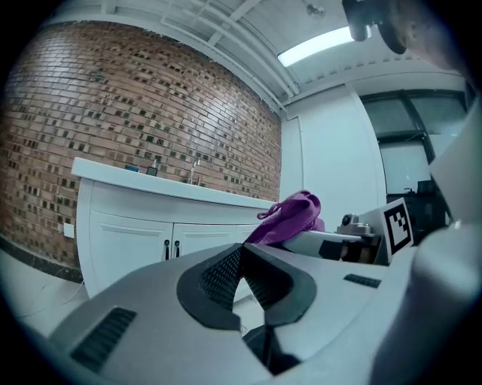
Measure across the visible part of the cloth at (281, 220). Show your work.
True span ≈ 4.0 cm
Edges: (276, 203), (288, 239)
Span in pixels = √((288 − 276)² + (239 − 203)²) = 38 px
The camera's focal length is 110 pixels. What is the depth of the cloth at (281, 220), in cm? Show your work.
Distance from the camera = focal length × true span / span in pixels = 110 × 4.0 / 38 = 11.6 cm
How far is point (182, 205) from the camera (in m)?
0.383
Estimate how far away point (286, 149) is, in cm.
177.0
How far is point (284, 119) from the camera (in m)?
1.880
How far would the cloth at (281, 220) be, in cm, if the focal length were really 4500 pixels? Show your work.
Distance from the camera = focal length × true span / span in pixels = 4500 × 4.0 / 38 = 473.7 cm
